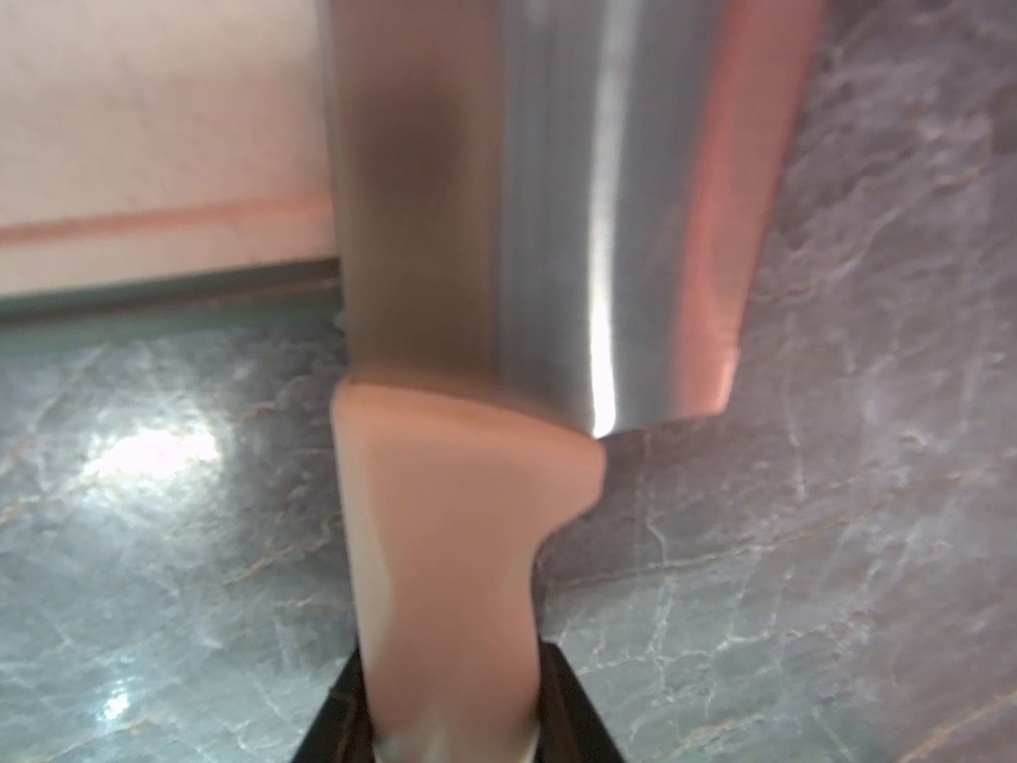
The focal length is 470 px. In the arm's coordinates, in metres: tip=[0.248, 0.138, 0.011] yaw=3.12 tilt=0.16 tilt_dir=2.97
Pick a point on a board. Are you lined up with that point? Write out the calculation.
Board: pixel (46, 145)
Spot straight below the gripper: (453, 678)
Gap right in the image ≈ -0.041 m
Gap up in the image ≈ 0.089 m
Image right, in the arm's axes = (cos(yaw), sin(yaw)) = (cos(3.12), sin(3.12)) = (-1.000, 0.022)
Image up, in the arm's axes = (-sin(yaw), cos(yaw)) = (-0.022, -1.000)
Move = gap right * image right + gap up * image up = -0.041 * (-1.000, 0.022) + 0.089 * (-0.022, -1.000) = (0.039, -0.090) m
Goal = tip + move = (0.248, 0.138) + (0.039, -0.090) = (0.287, 0.048) m
Distance to move = sqrt(0.039^2 + (-0.090)^2) = 0.098 m
Lined up (within 0.02 m)? 0.098 >= 0.02, so no
